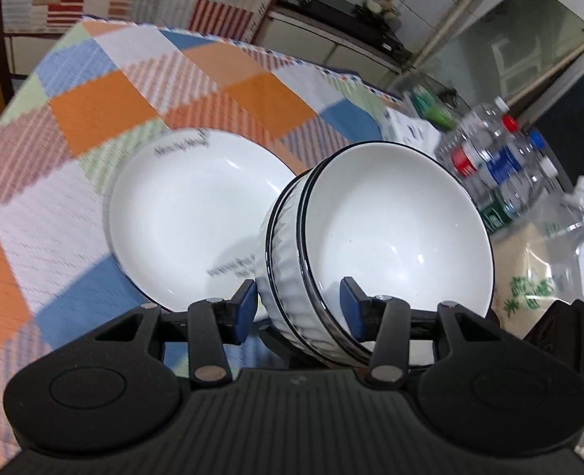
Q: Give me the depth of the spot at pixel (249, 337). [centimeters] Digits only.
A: 27.3
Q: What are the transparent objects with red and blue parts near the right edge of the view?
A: They appear to be clear plastic bottles.
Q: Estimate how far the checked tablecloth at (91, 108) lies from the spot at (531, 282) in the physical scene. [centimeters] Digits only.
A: 64.7
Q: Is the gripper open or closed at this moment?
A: The gripper is partly open, with its black fingers spread apart around the dishware.
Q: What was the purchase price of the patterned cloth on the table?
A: The price of the cloth cannot be determined from the photo.
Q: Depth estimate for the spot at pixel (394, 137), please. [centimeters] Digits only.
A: 49.4
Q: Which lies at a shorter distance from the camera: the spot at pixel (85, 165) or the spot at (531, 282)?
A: spot at pixel (85, 165)
